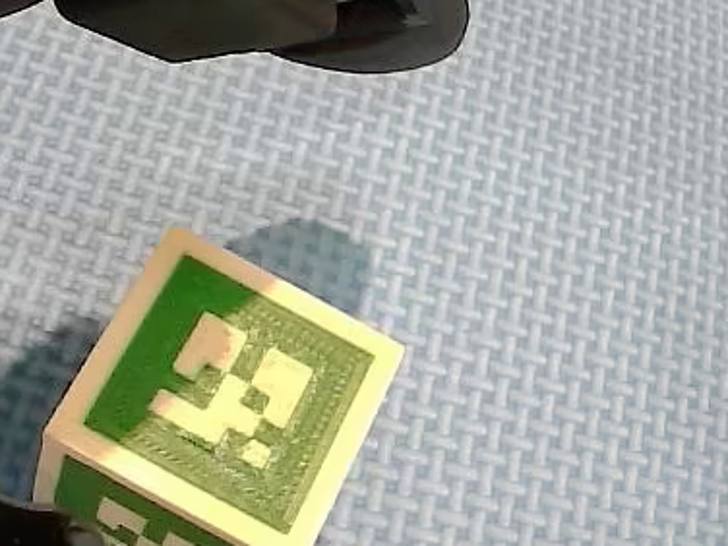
Along the camera's viewing axis, the spot at pixel x=684, y=279 is twenty-five centimetres out.
The distance between the camera and the spot at pixel x=448, y=212 comes out to twenty-four centimetres.
Looking through the camera, the spot at pixel x=583, y=386 is about twenty-three centimetres away.
The spot at pixel x=146, y=132 appears at a camera distance of twenty-three centimetres.
The estimated depth of the spot at pixel x=287, y=260 from the camera is twenty-two centimetres.
The distance between the lens and the spot at pixel x=444, y=390 is twenty-two centimetres.
The z-distance from the camera to the spot at pixel x=28, y=434 is twenty centimetres.
